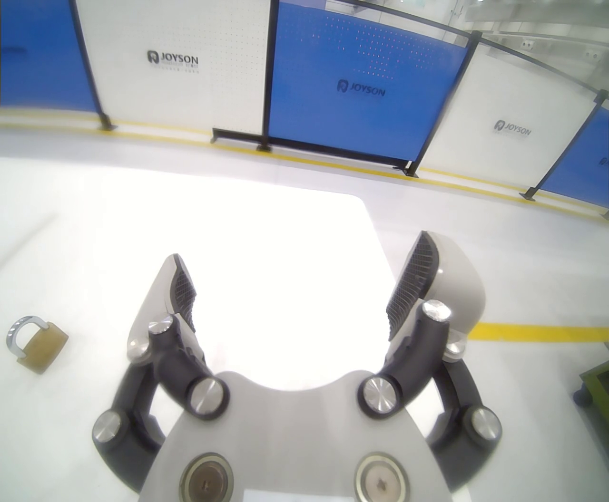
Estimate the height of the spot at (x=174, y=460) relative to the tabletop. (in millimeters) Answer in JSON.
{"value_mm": 211}
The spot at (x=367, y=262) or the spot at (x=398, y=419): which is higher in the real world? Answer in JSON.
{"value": "spot at (x=398, y=419)"}
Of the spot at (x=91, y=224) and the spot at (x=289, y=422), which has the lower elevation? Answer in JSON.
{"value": "spot at (x=91, y=224)"}
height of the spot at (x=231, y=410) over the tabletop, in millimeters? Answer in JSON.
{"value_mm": 211}
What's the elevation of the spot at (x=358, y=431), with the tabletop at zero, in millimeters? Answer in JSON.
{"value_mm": 217}
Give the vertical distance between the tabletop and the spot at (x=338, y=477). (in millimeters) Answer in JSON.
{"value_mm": 217}
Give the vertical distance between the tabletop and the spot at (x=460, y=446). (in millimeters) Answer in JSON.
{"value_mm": 207}
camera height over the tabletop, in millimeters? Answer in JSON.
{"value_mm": 281}
